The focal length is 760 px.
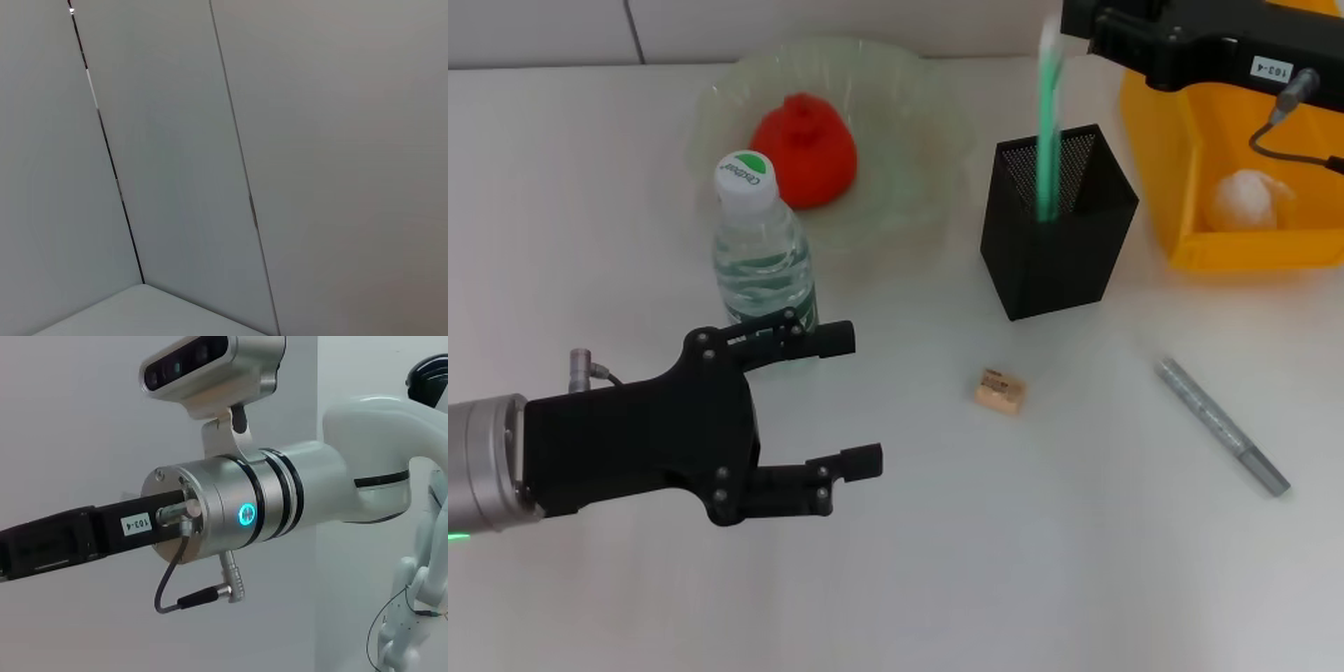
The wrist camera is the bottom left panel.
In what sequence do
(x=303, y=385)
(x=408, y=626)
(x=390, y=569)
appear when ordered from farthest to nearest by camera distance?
(x=390, y=569)
(x=408, y=626)
(x=303, y=385)

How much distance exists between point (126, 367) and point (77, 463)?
118 mm

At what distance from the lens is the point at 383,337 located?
2225mm

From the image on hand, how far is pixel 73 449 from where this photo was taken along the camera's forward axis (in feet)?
2.780

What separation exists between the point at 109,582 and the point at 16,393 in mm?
235

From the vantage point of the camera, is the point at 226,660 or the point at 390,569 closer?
the point at 226,660

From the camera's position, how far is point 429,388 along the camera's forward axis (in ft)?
6.688

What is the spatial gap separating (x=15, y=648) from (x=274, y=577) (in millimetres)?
300

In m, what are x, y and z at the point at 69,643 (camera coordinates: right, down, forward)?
(-0.171, 0.155, 0.847)

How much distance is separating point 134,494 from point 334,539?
1.482 meters

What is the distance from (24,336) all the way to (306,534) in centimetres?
38.2

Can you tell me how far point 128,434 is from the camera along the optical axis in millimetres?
840

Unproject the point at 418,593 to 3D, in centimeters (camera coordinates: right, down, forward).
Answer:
(47.0, 21.8, 185.6)

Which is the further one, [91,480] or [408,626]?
[408,626]

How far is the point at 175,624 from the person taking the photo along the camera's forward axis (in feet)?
2.729

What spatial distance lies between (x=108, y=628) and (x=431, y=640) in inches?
61.74

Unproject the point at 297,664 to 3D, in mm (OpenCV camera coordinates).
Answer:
(79, 171, 817)

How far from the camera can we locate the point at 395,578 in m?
2.070

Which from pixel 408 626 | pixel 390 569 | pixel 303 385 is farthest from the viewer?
pixel 390 569

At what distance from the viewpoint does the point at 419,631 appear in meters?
1.876

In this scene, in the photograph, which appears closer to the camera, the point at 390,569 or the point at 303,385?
the point at 303,385

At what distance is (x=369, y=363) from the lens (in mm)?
2232

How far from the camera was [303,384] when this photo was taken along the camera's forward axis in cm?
81.4
